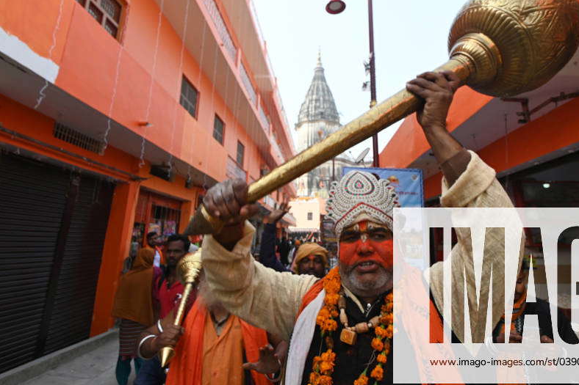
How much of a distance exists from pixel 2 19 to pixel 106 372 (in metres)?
4.73

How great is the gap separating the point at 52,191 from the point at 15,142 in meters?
1.04

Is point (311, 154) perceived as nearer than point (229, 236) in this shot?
Yes

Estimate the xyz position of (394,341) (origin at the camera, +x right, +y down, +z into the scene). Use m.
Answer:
(0.47, 0.67, 1.41)

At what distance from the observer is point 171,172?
27.2 ft

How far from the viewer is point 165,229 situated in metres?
9.12

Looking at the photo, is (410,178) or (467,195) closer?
(467,195)

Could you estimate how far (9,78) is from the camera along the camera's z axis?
405 centimetres

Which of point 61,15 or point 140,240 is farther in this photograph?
point 140,240

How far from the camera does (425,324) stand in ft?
4.17

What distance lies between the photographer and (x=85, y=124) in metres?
5.46

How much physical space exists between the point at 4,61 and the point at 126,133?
7.28 ft

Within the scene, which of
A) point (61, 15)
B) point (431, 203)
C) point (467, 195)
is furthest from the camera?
point (431, 203)

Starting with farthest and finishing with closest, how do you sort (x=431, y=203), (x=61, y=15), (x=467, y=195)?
1. (x=431, y=203)
2. (x=61, y=15)
3. (x=467, y=195)

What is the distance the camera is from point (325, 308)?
156 centimetres

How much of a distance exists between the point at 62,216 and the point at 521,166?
7917 mm

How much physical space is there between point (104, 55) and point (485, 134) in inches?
257

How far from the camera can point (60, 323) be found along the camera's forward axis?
229 inches

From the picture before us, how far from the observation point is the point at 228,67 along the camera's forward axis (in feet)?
33.4

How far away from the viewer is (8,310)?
16.1 feet

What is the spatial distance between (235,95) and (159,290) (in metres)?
9.26

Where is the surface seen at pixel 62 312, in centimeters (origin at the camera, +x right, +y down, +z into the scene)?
(-378, 201, 585)

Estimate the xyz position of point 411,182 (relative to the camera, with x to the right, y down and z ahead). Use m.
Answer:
(2.10, -0.17, 5.35)
